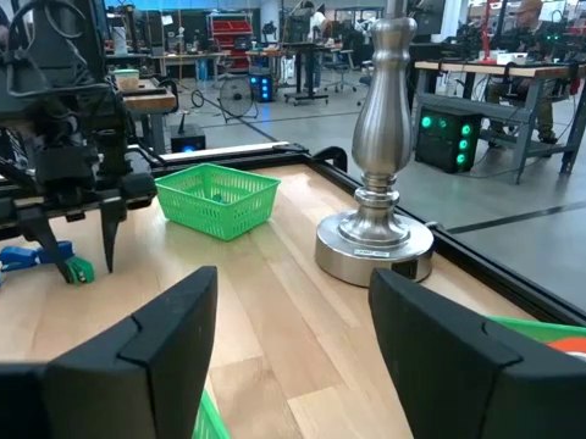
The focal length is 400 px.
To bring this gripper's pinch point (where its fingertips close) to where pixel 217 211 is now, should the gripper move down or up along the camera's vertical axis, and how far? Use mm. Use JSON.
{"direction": "up", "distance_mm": 28}

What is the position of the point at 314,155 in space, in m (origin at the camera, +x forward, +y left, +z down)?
(0.762, -0.039, -0.122)

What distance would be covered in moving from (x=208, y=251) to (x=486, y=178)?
10.018ft

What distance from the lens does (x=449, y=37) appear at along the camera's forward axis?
3.400 metres

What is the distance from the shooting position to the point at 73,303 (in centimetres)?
37.4

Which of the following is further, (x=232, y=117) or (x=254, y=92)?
(x=254, y=92)

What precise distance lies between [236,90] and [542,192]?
121.48 inches

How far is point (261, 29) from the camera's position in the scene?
4408 millimetres

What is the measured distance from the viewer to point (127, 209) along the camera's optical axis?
45.3 centimetres

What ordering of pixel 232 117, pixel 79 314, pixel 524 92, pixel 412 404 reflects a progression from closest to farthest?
pixel 412 404 → pixel 79 314 → pixel 524 92 → pixel 232 117

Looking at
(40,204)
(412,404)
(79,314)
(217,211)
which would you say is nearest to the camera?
(412,404)

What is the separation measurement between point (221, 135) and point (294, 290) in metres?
3.236

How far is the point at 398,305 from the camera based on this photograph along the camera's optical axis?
0.090 m

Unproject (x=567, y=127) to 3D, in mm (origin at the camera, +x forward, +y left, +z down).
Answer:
(3374, -2211, -747)

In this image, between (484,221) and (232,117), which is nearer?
(484,221)

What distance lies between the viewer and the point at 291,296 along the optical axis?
39.1cm

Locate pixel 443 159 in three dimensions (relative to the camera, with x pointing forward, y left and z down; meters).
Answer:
(3.204, -1.172, -0.473)

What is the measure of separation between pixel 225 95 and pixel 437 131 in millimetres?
2328

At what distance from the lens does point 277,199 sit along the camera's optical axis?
0.629 m

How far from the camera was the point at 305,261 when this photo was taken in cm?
45.3

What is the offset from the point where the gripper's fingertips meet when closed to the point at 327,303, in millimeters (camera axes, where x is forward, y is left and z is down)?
(272, -30, 61)

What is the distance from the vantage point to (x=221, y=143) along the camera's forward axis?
3.241 m

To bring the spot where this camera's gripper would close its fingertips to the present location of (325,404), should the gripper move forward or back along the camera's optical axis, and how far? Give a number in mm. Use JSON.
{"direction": "forward", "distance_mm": 165}

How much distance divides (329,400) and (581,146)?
14.598 feet

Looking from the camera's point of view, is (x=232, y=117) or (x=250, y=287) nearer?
(x=250, y=287)

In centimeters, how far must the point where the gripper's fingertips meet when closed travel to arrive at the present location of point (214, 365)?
22.7

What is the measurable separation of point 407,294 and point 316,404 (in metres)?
0.217
